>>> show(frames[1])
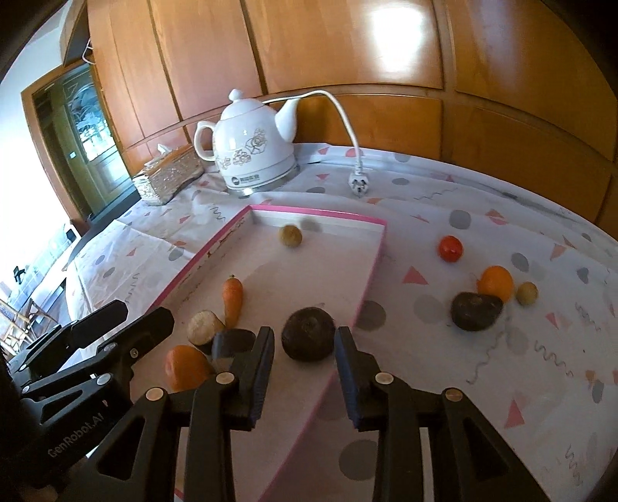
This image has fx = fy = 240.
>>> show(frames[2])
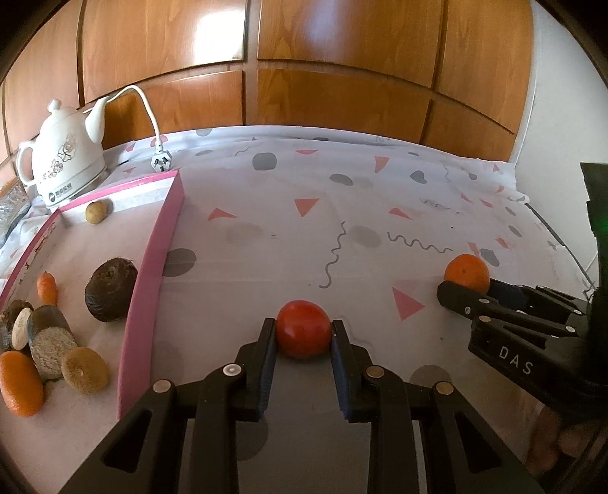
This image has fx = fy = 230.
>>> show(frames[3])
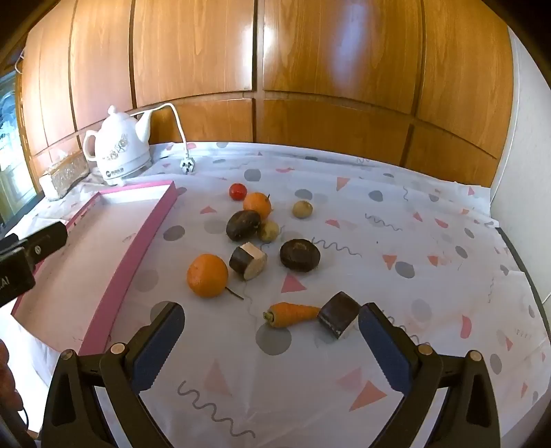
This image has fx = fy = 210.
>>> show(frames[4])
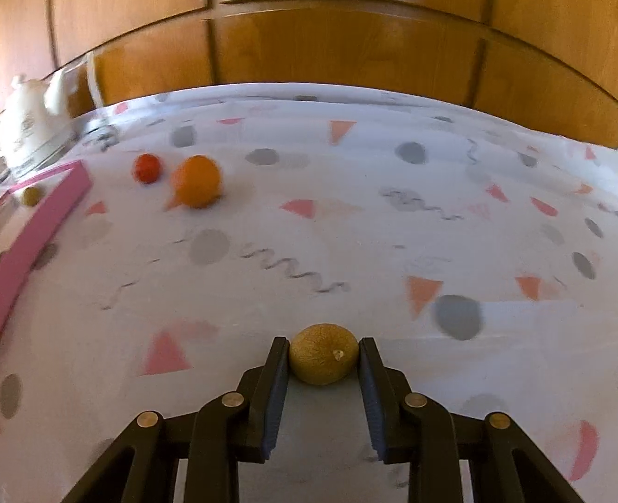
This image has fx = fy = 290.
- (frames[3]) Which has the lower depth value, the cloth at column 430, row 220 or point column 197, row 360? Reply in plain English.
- Of the cloth at column 430, row 220 and point column 197, row 360, the shallower in depth is point column 197, row 360.
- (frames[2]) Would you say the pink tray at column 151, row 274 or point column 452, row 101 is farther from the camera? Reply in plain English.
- Of the pink tray at column 151, row 274 and point column 452, row 101, the one with the larger depth is point column 452, row 101.
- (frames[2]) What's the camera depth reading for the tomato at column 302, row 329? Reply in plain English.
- In camera coordinates, the tomato at column 302, row 329 has a depth of 10.4 centimeters.
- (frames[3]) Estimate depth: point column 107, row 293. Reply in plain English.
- The camera is separated from point column 107, row 293 by 15.0 centimeters.
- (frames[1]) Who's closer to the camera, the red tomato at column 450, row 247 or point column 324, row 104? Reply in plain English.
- The red tomato at column 450, row 247 and point column 324, row 104 differ in depth, and the closer of them is the red tomato at column 450, row 247.
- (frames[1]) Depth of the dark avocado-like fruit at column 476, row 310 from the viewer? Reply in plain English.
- From where the picture was taken, the dark avocado-like fruit at column 476, row 310 is about 15.2 centimeters away.
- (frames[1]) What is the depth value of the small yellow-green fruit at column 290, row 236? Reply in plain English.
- From where the picture was taken, the small yellow-green fruit at column 290, row 236 is about 26.6 centimeters away.
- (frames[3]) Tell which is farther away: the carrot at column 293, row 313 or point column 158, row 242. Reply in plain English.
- When the carrot at column 293, row 313 and point column 158, row 242 are compared by camera distance, the farther is point column 158, row 242.
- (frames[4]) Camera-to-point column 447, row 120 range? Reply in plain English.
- The z-distance from the camera to point column 447, row 120 is 32.2 centimeters.
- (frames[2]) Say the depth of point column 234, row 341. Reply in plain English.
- The scene depth at point column 234, row 341 is 11.6 centimeters.
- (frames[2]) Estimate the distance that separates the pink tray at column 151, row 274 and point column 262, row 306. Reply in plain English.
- The vector from the pink tray at column 151, row 274 to point column 262, row 306 has a length of 7.0 centimeters.
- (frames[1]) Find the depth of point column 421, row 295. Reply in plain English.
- Point column 421, row 295 lies at roughly 20.2 centimeters from the camera.
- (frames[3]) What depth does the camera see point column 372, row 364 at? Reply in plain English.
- The picture puts point column 372, row 364 at a depth of 14.3 centimeters.
